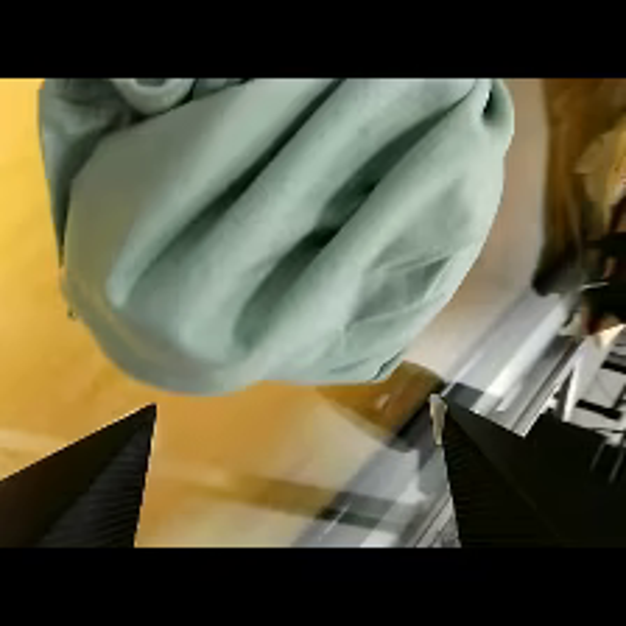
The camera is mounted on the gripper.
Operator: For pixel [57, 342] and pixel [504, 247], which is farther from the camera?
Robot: Pixel [504, 247], by depth.
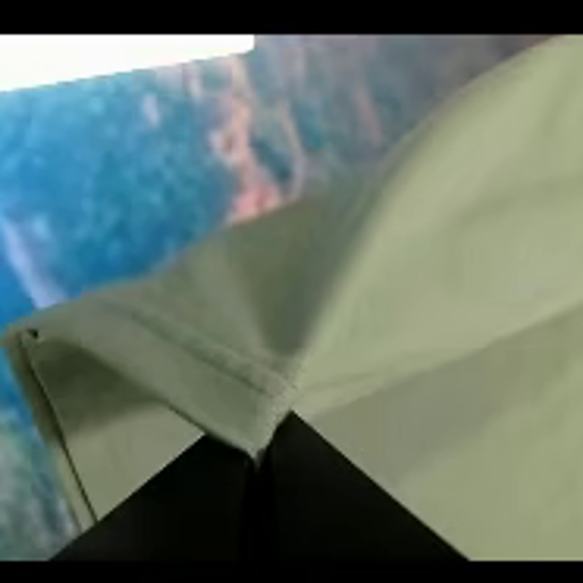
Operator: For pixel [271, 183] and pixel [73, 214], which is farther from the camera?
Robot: Pixel [271, 183], by depth.
